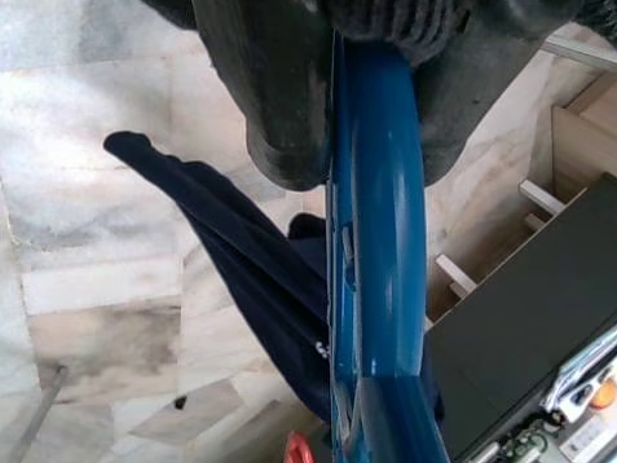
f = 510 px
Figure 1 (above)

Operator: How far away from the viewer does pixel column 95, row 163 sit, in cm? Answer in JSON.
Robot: {"value_cm": 92.7}
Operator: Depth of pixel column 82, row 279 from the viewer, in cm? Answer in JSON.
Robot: {"value_cm": 103.1}
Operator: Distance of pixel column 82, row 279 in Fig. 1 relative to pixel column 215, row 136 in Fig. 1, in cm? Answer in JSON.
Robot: {"value_cm": 38.0}
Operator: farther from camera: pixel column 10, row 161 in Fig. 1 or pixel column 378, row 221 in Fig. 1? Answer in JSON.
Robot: {"value": "pixel column 10, row 161 in Fig. 1"}
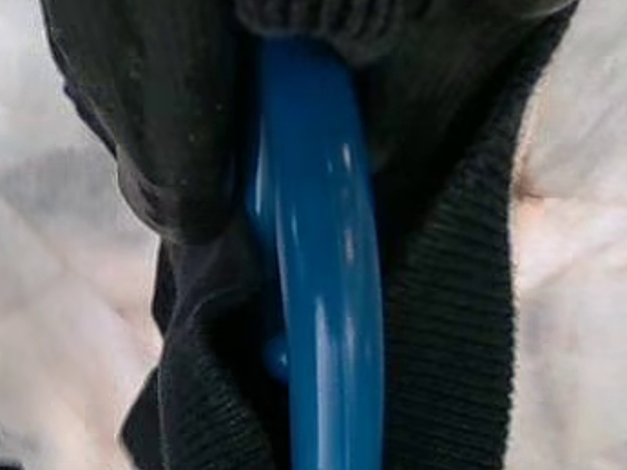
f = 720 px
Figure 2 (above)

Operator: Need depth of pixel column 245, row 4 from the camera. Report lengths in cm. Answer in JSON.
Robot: {"value_cm": 6.3}
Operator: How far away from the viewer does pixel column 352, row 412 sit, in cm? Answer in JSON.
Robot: {"value_cm": 7.7}
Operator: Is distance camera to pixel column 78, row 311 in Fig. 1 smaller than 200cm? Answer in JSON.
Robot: {"value": true}
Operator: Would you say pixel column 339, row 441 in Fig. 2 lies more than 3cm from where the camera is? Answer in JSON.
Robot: {"value": true}
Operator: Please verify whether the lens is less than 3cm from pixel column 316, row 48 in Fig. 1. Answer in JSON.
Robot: {"value": false}
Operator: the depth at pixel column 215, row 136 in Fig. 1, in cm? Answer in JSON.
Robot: {"value_cm": 101.6}
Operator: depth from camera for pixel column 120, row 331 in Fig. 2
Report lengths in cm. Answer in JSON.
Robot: {"value_cm": 89.2}
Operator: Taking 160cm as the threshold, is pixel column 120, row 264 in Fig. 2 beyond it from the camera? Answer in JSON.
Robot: {"value": false}
